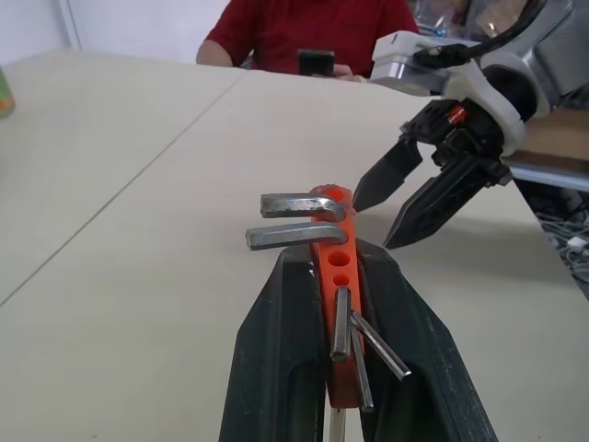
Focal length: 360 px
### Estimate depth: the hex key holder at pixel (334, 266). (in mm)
75mm from the camera.

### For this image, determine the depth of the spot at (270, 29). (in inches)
About 36.4in.

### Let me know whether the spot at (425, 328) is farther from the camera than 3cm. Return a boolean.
True

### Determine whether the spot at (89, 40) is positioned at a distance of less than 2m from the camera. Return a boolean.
True

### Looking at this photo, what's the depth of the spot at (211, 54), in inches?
The camera is 37.0in from the spot at (211, 54).

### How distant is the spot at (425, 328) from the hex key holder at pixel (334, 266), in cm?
Roughly 2.1cm.

